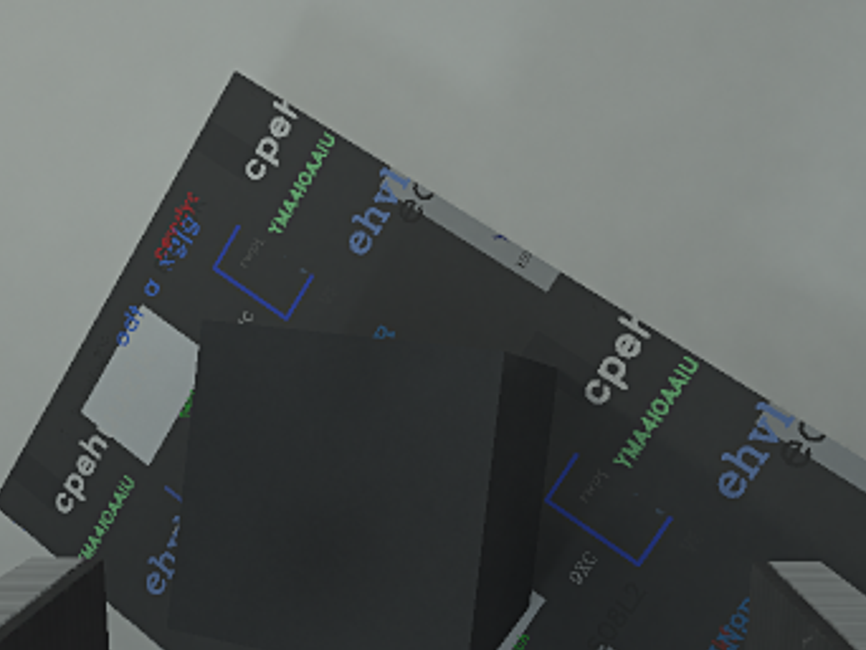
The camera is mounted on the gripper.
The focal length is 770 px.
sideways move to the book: right by 39mm
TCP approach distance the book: 61mm
